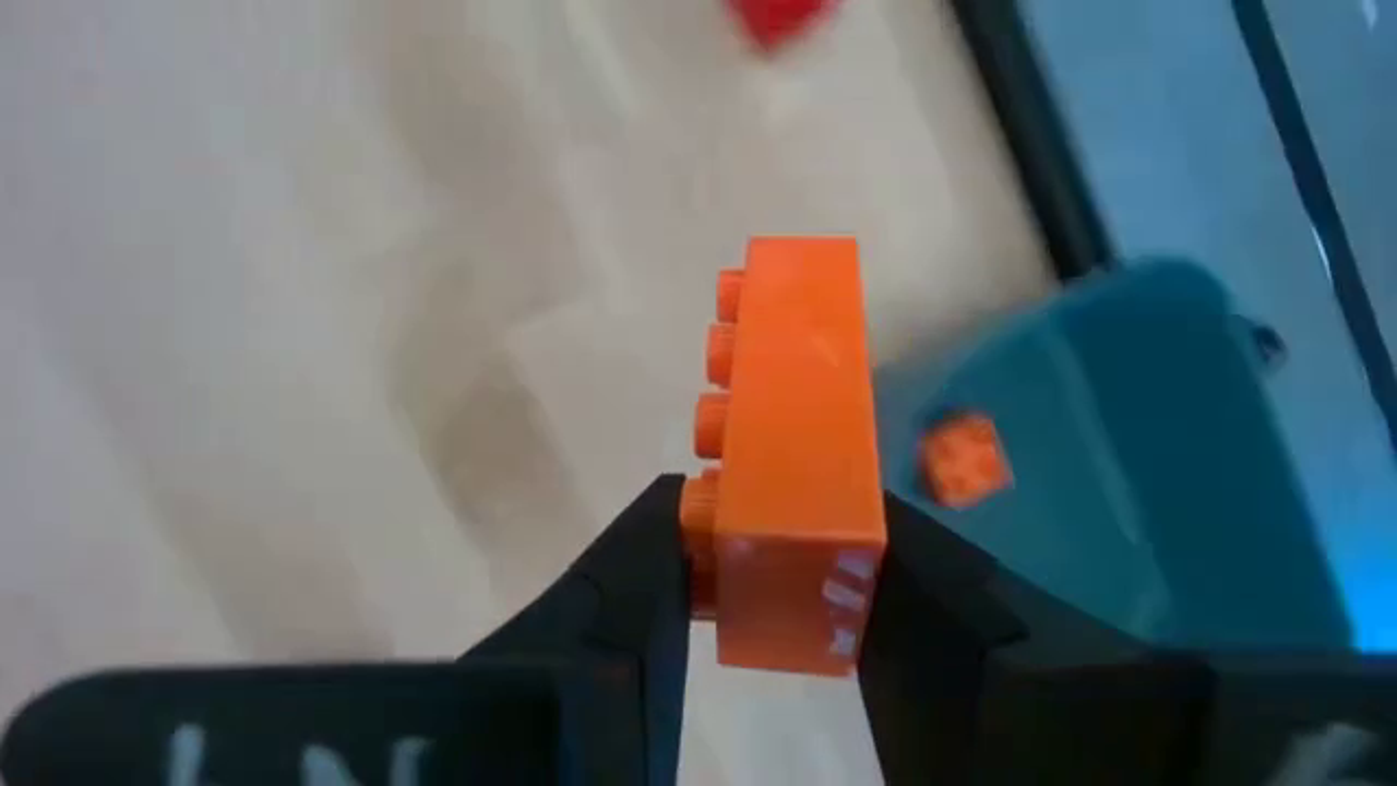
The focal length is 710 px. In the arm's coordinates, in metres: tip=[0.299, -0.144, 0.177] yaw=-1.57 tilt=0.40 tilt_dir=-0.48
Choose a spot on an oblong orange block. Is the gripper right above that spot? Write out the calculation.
Oblong orange block: pixel (791, 481)
Spot straight below the gripper: (762, 512)
Error right in the picture ≈ -0.005 m, after correcting for the viewing angle (in raw pixels, the point is right of the landing spot)
Error up in the picture ≈ 0.009 m
Picture right, in the arm's axes = (cos(yaw), sin(yaw)) = (cos(-1.57), sin(-1.57)) = (0.001, -1.000)
Picture up, in the arm's axes = (-sin(yaw), cos(yaw)) = (1.000, 0.001)
Move = error right × picture right + error up × picture up = -0.005 × (0.001, -1.000) + 0.009 × (1.000, 0.001) = (0.009, 0.005) m
Goal = tip + move = (0.299, -0.144) + (0.009, 0.005) = (0.308, -0.139) m
Distance to move = √(0.009² + 0.005²) = 0.010 m
Lined up (within 0.02 m)? 0.010 < 0.02, so yes
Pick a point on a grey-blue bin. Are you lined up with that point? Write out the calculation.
Grey-blue bin: pixel (1136, 437)
Spot straight below the gripper: (762, 512)
Error right in the picture ≈ 0.236 m
Error up in the picture ≈ -0.004 m
Picture right, in the arm's axes = (cos(yaw), sin(yaw)) = (cos(-1.57), sin(-1.57)) = (0.001, -1.000)
Picture up, in the arm's axes = (-sin(yaw), cos(yaw)) = (1.000, 0.001)
Move = error right × picture right + error up × picture up = 0.236 × (0.001, -1.000) + (-0.004) × (1.000, 0.001) = (-0.004, -0.236) m
Goal = tip + move = (0.299, -0.144) + (-0.004, -0.236) = (0.295, -0.380) m
Distance to move = √((-0.004)² + (-0.236)²) = 0.236 m
Lined up (within 0.02 m)? 0.236 ≥ 0.02, so no
